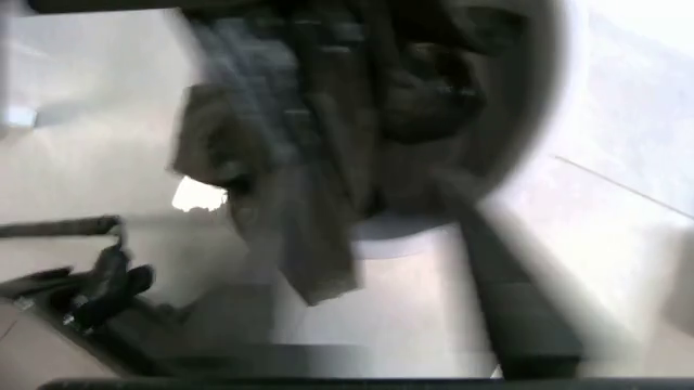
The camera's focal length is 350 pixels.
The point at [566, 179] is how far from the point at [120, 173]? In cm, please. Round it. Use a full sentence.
distance from the point at [120, 173] to the point at [566, 179] is roughly 59 centimetres

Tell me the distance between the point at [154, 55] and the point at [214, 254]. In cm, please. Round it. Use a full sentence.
The point at [154, 55] and the point at [214, 254] are 29 centimetres apart.

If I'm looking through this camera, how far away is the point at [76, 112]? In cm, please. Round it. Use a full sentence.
The distance from the camera to the point at [76, 112] is 52 centimetres.

